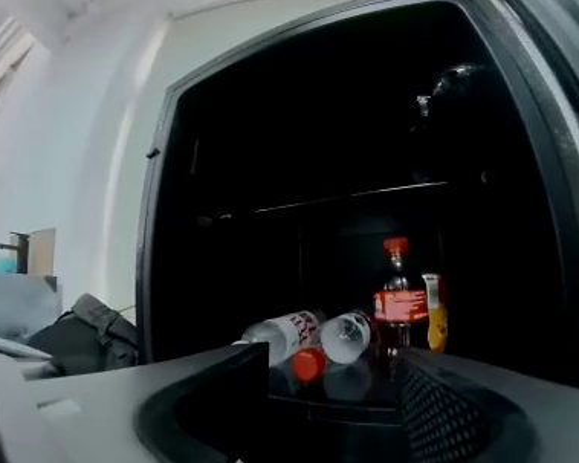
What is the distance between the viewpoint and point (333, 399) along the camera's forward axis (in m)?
0.191

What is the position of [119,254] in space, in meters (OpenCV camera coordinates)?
(-0.795, 0.101, 0.980)

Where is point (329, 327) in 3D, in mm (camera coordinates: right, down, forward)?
(55, 141, 316)

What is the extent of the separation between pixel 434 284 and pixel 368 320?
11.6 centimetres

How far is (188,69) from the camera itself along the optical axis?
1134mm

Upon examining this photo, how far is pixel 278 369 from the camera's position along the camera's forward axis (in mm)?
278

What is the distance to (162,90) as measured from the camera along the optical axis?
3.734 ft

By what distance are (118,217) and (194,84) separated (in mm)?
1053

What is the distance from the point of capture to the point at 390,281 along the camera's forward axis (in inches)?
9.24

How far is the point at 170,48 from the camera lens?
4.035 feet

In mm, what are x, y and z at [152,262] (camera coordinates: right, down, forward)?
(-140, 30, 221)

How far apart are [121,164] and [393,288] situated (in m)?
1.384

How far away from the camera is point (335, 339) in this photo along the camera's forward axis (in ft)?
1.005

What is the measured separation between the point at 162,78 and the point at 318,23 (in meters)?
1.436

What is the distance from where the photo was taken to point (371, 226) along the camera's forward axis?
414 mm

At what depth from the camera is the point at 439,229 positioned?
0.361 metres

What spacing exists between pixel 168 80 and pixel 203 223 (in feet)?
4.454
